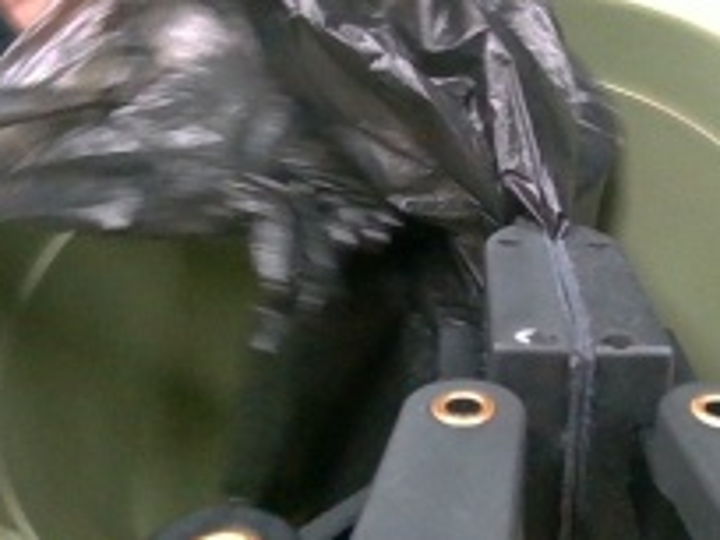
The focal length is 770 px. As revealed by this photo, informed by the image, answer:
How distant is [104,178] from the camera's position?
0.519 ft

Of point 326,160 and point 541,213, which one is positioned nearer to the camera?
point 541,213

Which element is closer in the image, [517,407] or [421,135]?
[517,407]

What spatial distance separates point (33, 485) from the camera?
19.0 centimetres

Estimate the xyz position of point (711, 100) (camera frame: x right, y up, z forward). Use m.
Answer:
(0.103, 0.050, 0.211)

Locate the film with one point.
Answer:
[397, 15]

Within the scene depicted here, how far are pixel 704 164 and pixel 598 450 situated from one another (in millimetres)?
166

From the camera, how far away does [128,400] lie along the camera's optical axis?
222 mm

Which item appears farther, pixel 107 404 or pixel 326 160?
pixel 107 404

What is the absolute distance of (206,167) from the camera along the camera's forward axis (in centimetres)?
15.1

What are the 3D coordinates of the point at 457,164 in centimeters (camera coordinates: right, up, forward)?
(1.8, 1.9, 13.7)

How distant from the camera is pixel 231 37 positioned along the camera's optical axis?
0.496ft

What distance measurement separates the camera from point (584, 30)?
9.15 inches

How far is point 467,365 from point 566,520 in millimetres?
22

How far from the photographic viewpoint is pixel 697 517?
6.3cm

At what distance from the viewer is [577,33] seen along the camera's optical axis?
234 millimetres

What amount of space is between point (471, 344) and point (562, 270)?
16 mm

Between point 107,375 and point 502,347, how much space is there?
0.534 feet
